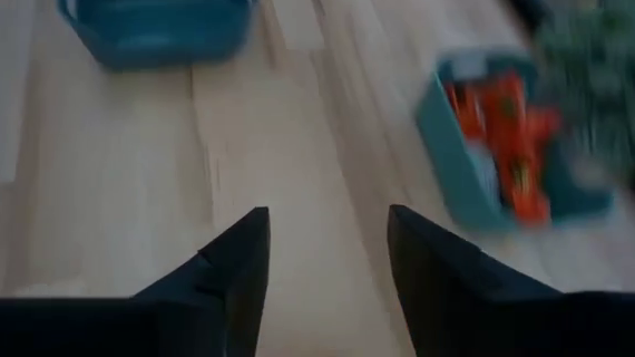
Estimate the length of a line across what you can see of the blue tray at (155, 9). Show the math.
Physical size ≈ 14.3 cm
Edges: (61, 12), (251, 12)
Size in the image = 251 - 61 = 190 px
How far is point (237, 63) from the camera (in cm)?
34.1
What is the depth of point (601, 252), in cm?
30.3
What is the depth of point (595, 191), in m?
0.27
